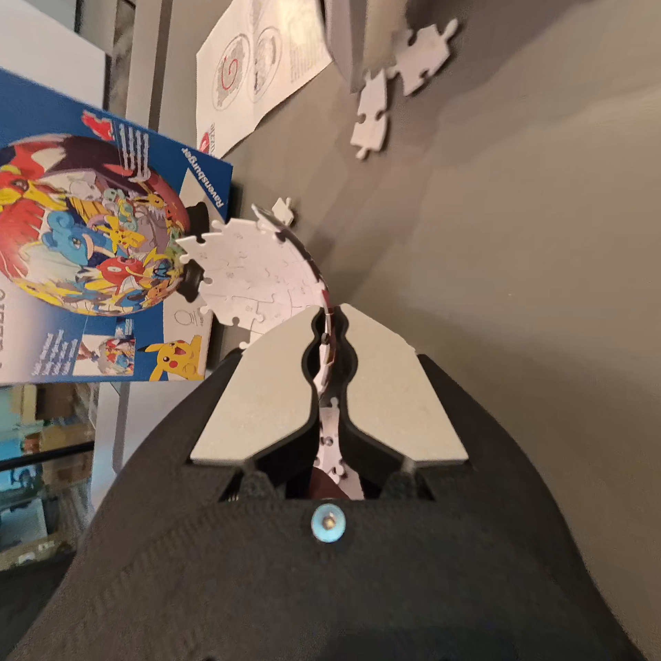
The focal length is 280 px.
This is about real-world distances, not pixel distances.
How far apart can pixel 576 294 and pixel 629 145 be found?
5.2 cm

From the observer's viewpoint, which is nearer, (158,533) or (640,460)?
(158,533)

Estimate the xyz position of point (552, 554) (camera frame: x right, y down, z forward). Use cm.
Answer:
(3.9, 3.9, 4.8)

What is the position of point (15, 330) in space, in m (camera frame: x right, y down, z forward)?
(-0.208, 0.000, 0.183)

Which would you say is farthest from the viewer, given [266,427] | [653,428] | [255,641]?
[653,428]

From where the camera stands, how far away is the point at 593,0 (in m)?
0.102

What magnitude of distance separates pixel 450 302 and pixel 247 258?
121mm

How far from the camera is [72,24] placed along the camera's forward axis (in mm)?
3379

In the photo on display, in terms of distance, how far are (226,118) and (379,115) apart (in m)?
0.183

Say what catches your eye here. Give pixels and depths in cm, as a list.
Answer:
- blue puzzle box (107, 250): 20.1 cm
- part-built puzzle ball (257, 272): 17.9 cm
- instruction sheet (261, 64): 22.7 cm
- grey tabletop (518, 250): 11.5 cm

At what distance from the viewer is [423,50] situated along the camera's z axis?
14.1 cm

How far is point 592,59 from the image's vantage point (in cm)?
10.2

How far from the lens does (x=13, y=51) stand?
2823 millimetres

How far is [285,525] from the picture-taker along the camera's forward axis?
4.9cm

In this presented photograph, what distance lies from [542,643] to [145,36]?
71.4 centimetres

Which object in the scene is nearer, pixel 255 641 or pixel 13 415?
pixel 255 641

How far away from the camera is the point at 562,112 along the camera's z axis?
0.352 feet

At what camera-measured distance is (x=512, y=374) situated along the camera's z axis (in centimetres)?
11.5
